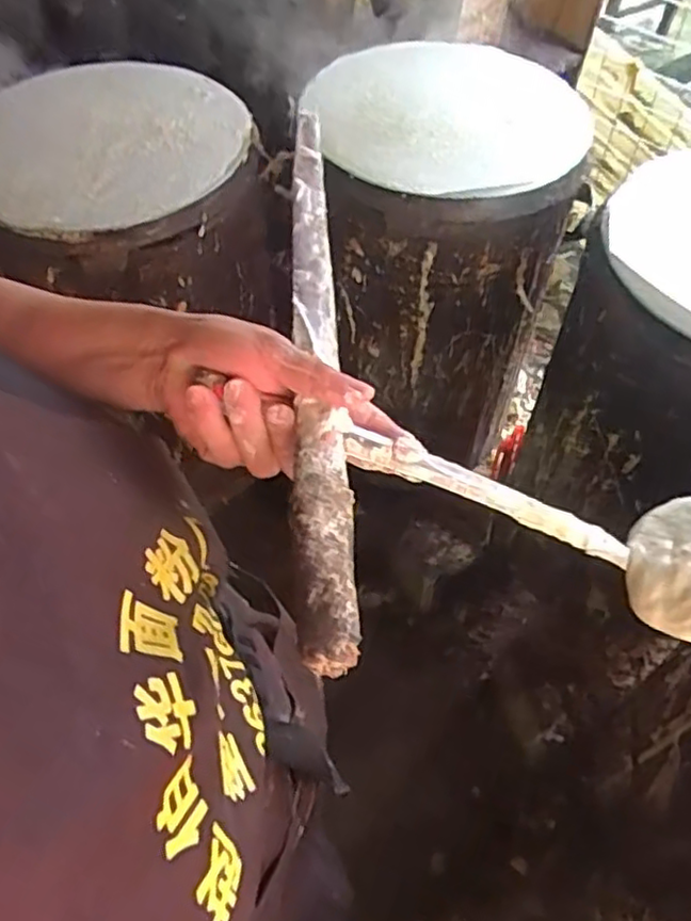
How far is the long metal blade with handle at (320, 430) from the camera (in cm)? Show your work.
Opposite edges: (299, 113), (331, 680)
Physical size ≈ 32.4 cm
Apparent size = sqrt((331 - 299)^2 + (680 - 113)^2) = 568 px
Focal length ≈ 710 px
Distance from the camera = focal length * physical size / apparent size = 710 * 32.4 / 568 = 40.5 cm
